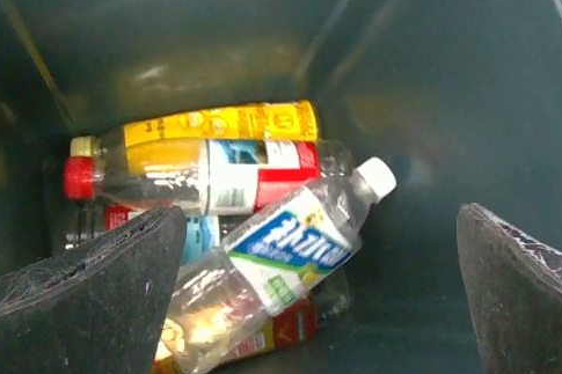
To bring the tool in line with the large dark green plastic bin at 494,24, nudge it right.
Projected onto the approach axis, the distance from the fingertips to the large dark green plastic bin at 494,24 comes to 0.151 m.
